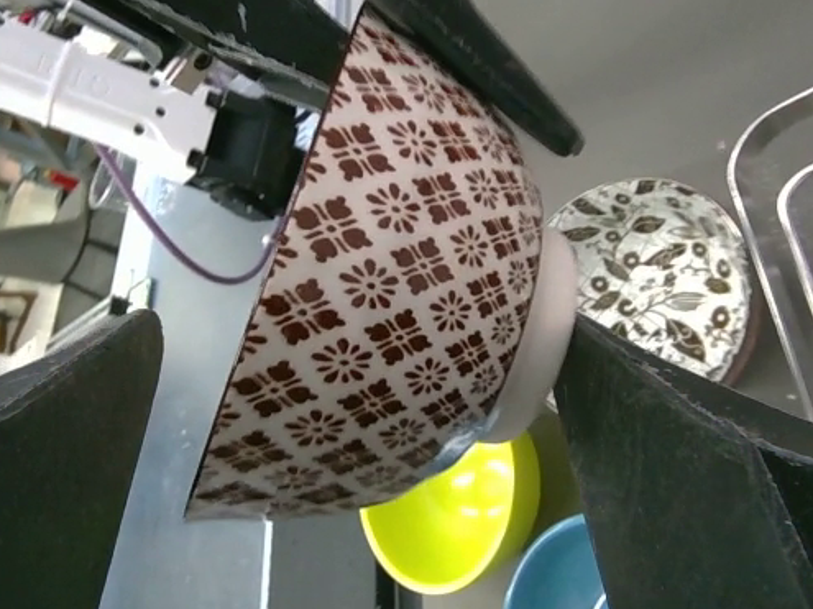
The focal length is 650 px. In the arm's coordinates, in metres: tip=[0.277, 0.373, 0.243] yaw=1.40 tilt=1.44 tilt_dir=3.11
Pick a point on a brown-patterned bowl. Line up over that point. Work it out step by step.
Brown-patterned bowl: pixel (386, 329)
Spot straight below the gripper: (723, 448)
Gap right in the picture: about 0.039 m (measured in the arm's xy plane; from this camera angle, the point appears left of the landing spot)
Gap up in the picture: about -0.020 m (measured in the arm's xy plane; from this camera angle, the point appears above the landing spot)
Picture right, in the arm's axes = (cos(yaw), sin(yaw)) = (cos(1.40), sin(1.40)) = (0.170, 0.985)
Picture up, in the arm's axes = (-sin(yaw), cos(yaw)) = (-0.985, 0.170)
Move = gap right * picture right + gap up * picture up = 0.039 * (0.170, 0.985) + (-0.020) * (-0.985, 0.170) = (0.026, 0.035) m
Goal = tip + move = (0.277, 0.373) + (0.026, 0.035) = (0.303, 0.408) m
Distance to move = sqrt(0.026^2 + 0.035^2) = 0.044 m
Lined up to begin with (within 0.02 m)? 0.044 >= 0.02, so no
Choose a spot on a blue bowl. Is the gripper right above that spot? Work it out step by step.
Blue bowl: pixel (557, 586)
Spot straight below the gripper: (723, 448)
Gap right in the picture: about -0.082 m
Gap up in the picture: about -0.054 m
Picture right, in the arm's axes = (cos(yaw), sin(yaw)) = (cos(1.40), sin(1.40)) = (0.170, 0.985)
Picture up, in the arm's axes = (-sin(yaw), cos(yaw)) = (-0.985, 0.170)
Move = gap right * picture right + gap up * picture up = -0.082 * (0.170, 0.985) + (-0.054) * (-0.985, 0.170) = (0.039, -0.090) m
Goal = tip + move = (0.277, 0.373) + (0.039, -0.090) = (0.316, 0.283) m
Distance to move = sqrt(0.039^2 + (-0.090)^2) = 0.098 m
Lined up (within 0.02 m)? 0.098 >= 0.02, so no
